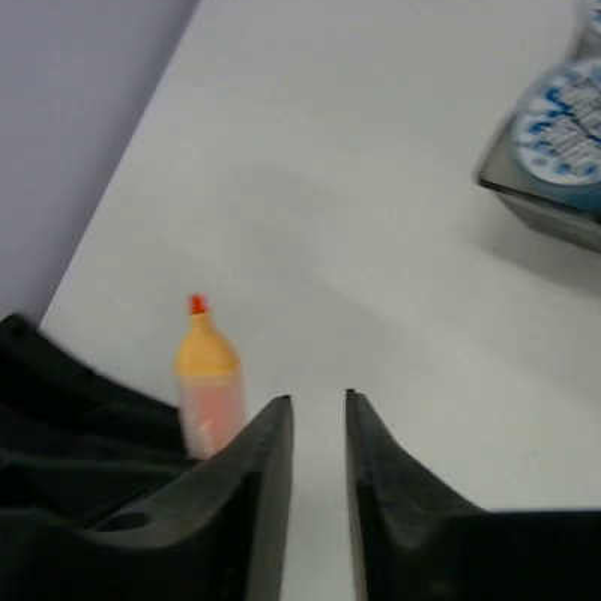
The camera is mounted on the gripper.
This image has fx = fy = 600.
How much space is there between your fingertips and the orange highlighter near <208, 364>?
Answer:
Roughly 6.6 cm
